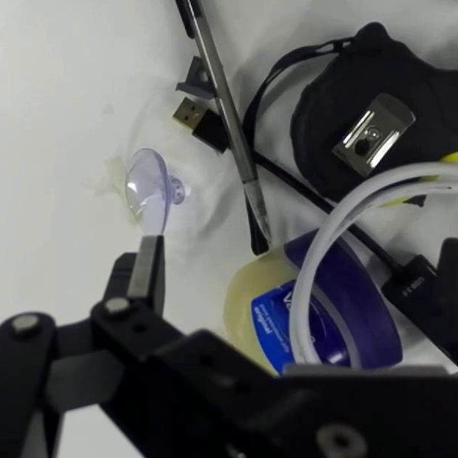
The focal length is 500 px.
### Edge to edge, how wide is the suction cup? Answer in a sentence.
The width across the suction cup works out to 2.8 cm.

